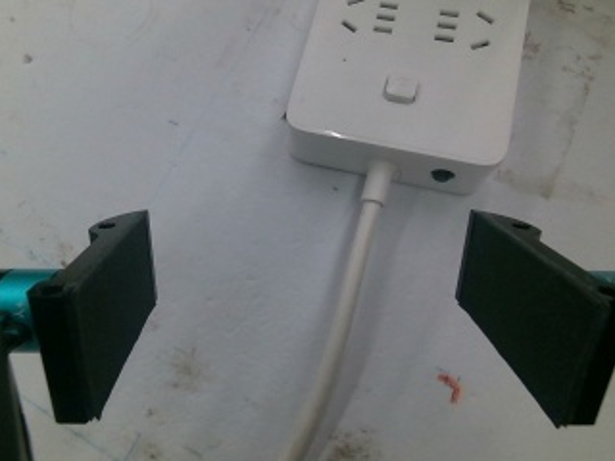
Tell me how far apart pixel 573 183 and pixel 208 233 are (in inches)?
6.31

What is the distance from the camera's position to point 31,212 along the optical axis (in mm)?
195

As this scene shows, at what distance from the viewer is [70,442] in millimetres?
165

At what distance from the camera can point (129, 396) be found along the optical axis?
6.69 inches

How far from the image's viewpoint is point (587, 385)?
0.075 meters

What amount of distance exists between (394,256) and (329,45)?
0.094 m

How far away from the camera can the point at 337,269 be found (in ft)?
0.597

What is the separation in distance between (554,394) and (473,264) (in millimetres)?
37

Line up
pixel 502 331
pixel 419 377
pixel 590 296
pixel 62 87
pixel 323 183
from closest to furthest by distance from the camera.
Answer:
pixel 590 296, pixel 502 331, pixel 419 377, pixel 323 183, pixel 62 87

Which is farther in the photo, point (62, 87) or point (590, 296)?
point (62, 87)

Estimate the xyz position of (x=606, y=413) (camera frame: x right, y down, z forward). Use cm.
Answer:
(11.0, 6.8, 16.4)

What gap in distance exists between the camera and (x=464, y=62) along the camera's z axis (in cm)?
17.3

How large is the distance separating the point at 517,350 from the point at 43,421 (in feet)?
0.603

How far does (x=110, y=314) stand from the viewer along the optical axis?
0.081 meters

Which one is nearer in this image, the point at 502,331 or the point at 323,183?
the point at 502,331

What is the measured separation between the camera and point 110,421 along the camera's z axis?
0.167 m

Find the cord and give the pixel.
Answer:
[346, 298]

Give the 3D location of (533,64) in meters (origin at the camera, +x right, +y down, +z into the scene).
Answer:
(0.105, -0.078, 0.205)
